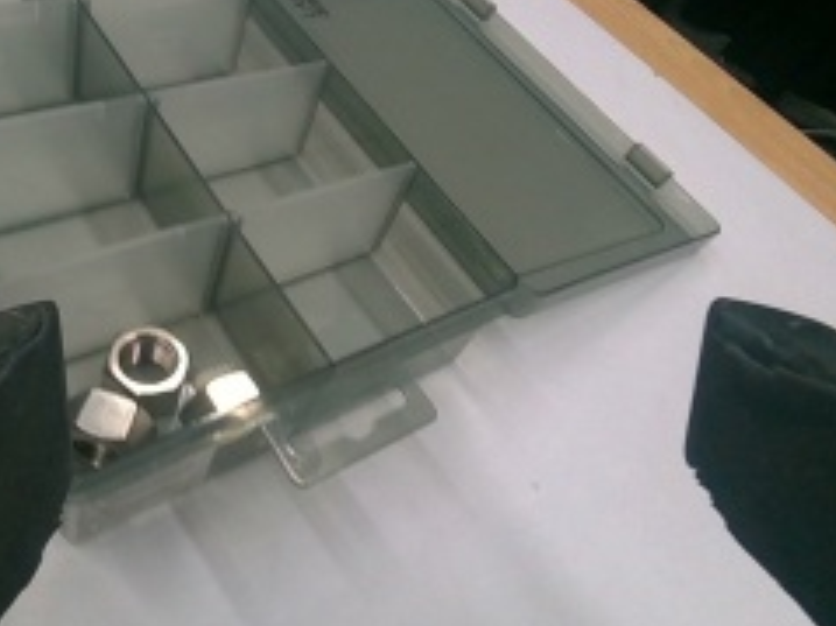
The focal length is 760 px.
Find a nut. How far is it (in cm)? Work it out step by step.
Position in the image: (148, 354)
Edges: (117, 339), (182, 392)
Size in pixels = sqrt((182 - 117)^2 + (392 - 339)^2) = 84 px
Actual size: about 2.2 cm
Depth = focal length * actual size / size in pixels = 760 * 2.2 / 84 = 19.9 cm
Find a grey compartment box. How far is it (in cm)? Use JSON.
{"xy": [243, 141], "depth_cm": 25.2}
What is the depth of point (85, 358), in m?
0.204
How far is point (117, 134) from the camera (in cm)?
21.7
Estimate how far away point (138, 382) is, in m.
0.188
